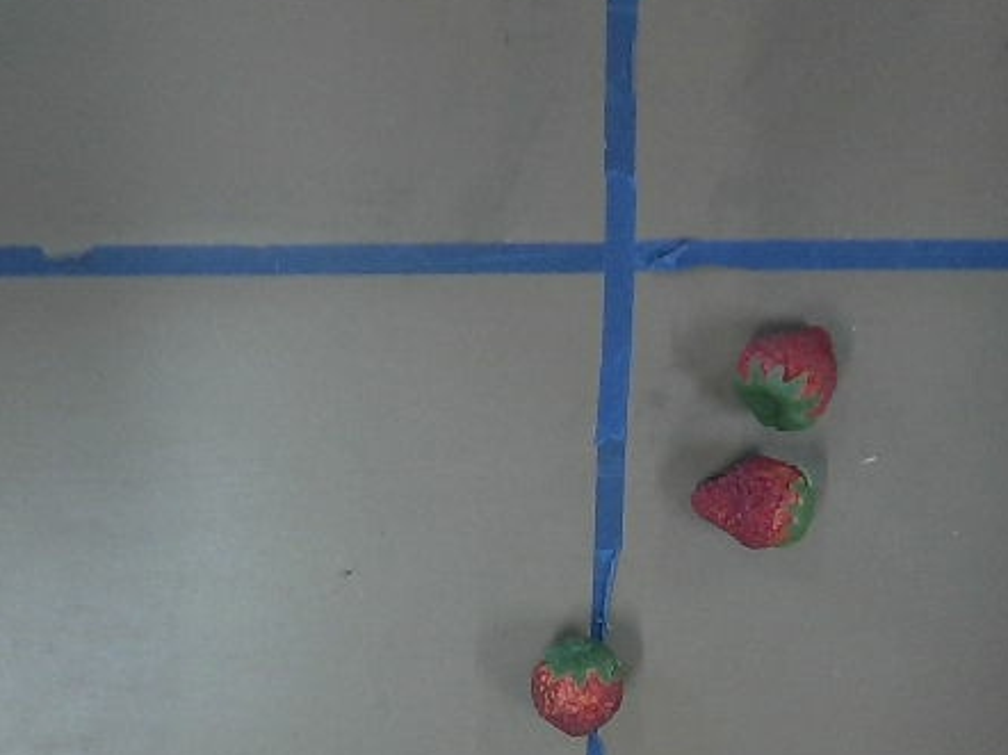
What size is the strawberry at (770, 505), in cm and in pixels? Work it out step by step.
Physical size ≈ 3.3 cm
Endpoints: (721, 472), (806, 529)
Size in the image = √((806 − 721)² + (529 − 472)²) = 102 px
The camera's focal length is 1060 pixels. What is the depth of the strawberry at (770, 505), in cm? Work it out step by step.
Depth = focal length × physical size ÷ size in the image = 1060 × 3.3 ÷ 102 = 34.3 cm
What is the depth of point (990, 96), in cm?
33.8
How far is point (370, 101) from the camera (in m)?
0.336
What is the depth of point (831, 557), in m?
0.377
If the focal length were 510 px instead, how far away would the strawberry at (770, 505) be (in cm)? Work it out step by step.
Depth = focal length × physical size ÷ size in the image = 510 × 3.3 ÷ 102 = 16.5 cm
